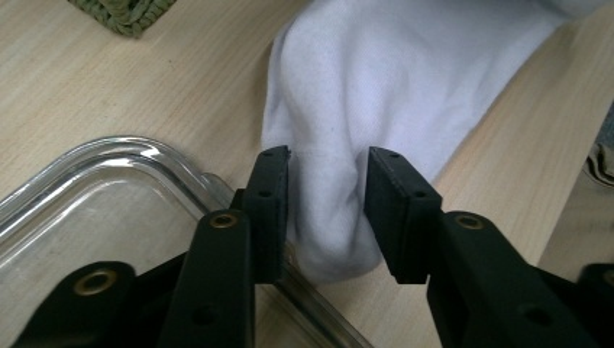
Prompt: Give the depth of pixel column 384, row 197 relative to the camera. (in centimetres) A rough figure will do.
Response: About 7 cm.

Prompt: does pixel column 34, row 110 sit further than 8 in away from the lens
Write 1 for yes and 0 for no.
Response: 0

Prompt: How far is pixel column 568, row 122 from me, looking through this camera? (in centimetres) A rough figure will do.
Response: About 14 cm.

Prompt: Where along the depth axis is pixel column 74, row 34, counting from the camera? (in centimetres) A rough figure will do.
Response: About 12 cm.

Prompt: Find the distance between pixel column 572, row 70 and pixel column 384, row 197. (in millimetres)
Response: About 139 mm.

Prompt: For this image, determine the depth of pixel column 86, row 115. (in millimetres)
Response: About 111 mm.

